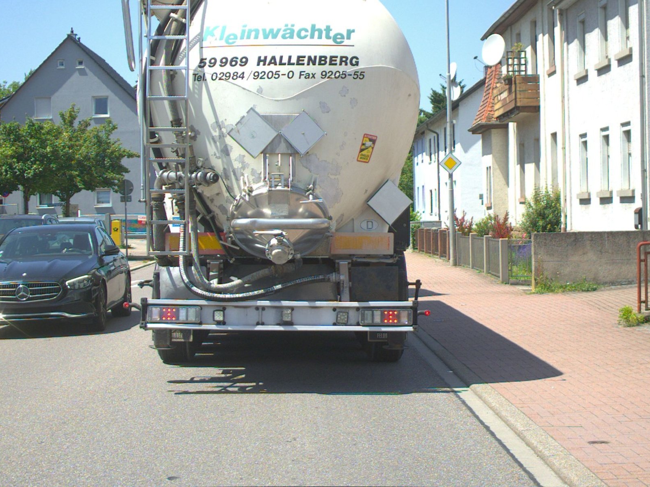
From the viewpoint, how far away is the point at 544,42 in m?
41.2

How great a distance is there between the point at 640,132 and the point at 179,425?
21924mm

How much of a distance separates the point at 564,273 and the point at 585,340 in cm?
829

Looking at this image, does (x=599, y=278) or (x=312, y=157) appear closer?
(x=312, y=157)

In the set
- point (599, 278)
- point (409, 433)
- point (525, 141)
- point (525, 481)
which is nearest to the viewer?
point (525, 481)

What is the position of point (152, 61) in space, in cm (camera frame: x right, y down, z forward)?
(-147, -154, 1180)

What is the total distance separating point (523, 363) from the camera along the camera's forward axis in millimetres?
14115

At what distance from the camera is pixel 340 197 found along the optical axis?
11.7 m

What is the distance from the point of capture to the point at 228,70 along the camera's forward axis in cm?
1152

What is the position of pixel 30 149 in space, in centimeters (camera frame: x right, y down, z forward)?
(-788, -250, 3709)

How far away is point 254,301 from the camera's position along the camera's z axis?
451 inches

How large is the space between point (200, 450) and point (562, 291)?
620 inches

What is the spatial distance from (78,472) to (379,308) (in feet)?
12.5

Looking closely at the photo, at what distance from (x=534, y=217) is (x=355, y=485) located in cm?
3666

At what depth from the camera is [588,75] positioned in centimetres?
3476

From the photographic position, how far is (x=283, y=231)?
11204mm

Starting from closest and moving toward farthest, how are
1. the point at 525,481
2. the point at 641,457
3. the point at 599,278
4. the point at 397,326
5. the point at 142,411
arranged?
1. the point at 525,481
2. the point at 641,457
3. the point at 142,411
4. the point at 397,326
5. the point at 599,278

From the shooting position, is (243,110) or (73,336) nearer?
(243,110)

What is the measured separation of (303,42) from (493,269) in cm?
2081

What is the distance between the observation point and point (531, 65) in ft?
145

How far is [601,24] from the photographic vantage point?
109 ft

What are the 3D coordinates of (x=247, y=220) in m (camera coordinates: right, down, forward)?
(-0.66, -0.20, 11.83)

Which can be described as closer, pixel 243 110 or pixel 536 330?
pixel 243 110
